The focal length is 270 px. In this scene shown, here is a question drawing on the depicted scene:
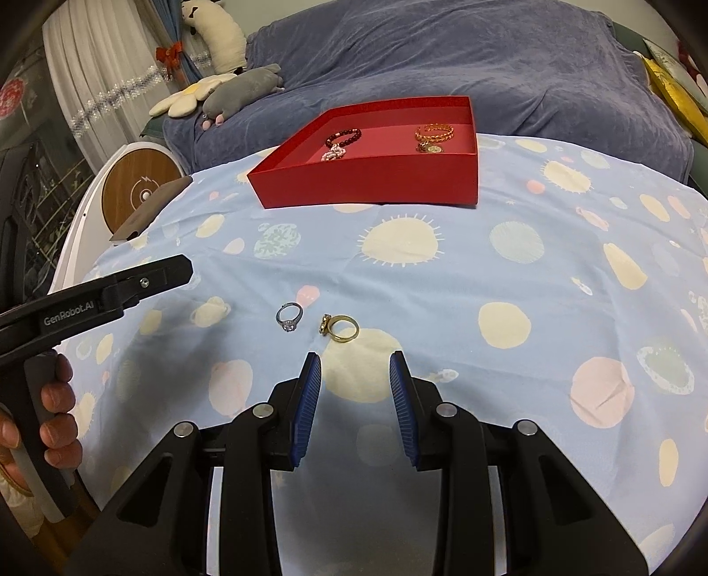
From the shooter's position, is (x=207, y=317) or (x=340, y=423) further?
(x=207, y=317)

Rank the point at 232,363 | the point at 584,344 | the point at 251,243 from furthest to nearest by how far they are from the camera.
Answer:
the point at 251,243
the point at 232,363
the point at 584,344

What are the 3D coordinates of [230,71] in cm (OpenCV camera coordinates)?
(-80.3, -140.2, 121.5)

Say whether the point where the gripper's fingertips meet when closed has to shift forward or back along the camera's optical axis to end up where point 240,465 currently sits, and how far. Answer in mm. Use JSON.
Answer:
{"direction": "back", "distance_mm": 76}

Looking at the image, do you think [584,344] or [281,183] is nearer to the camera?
[584,344]

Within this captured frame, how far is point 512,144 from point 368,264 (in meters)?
0.282

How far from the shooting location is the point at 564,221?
0.598ft

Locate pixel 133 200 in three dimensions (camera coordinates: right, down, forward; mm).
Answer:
(-942, -369, 836)

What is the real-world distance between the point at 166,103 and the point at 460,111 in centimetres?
141.5

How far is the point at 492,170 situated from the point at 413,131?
0.543ft

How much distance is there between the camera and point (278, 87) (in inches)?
42.58

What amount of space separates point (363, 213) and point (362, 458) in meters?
0.203

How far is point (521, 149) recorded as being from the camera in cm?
27.5

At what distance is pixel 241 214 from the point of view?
31.1 centimetres

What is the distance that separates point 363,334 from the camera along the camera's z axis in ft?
0.549

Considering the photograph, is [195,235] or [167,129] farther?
[167,129]

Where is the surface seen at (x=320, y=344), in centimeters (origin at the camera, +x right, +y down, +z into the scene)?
(-2.1, 3.6, 17.0)

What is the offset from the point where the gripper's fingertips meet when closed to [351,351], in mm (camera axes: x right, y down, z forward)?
(-3, 2, 32)

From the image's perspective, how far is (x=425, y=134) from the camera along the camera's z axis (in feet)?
1.113

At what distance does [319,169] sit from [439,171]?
11.1 cm

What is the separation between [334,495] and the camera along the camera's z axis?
0.108 meters

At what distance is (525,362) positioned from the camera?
128 mm

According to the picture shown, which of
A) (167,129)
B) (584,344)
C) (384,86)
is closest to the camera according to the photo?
(584,344)

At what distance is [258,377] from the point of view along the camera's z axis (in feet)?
0.536

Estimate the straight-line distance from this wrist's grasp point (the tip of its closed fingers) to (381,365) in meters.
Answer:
0.027

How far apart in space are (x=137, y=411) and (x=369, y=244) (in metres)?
0.251

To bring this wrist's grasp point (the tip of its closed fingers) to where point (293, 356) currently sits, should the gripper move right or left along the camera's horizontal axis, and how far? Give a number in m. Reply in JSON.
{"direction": "left", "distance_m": 0.040}
